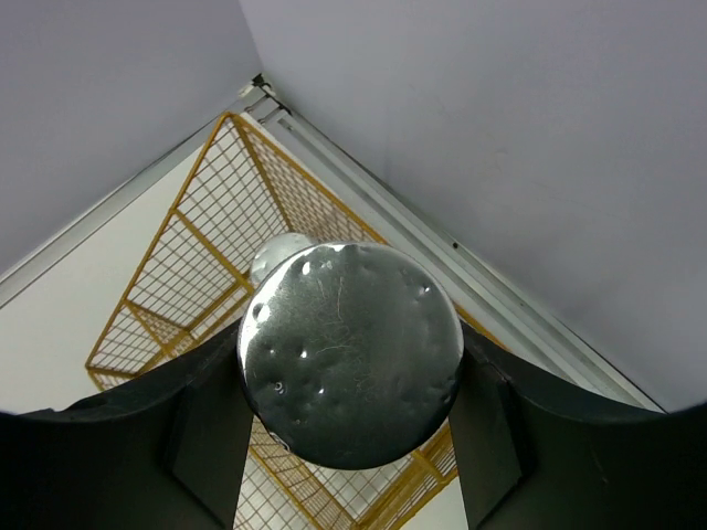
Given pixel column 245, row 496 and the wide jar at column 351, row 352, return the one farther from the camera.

pixel column 245, row 496

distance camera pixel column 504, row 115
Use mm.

319 mm

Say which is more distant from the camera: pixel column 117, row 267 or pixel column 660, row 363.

pixel column 117, row 267

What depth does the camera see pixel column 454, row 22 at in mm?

289 mm

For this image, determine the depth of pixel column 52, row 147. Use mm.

469 mm

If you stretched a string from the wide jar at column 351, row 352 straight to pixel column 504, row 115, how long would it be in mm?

276 mm

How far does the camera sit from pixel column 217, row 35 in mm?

512 mm

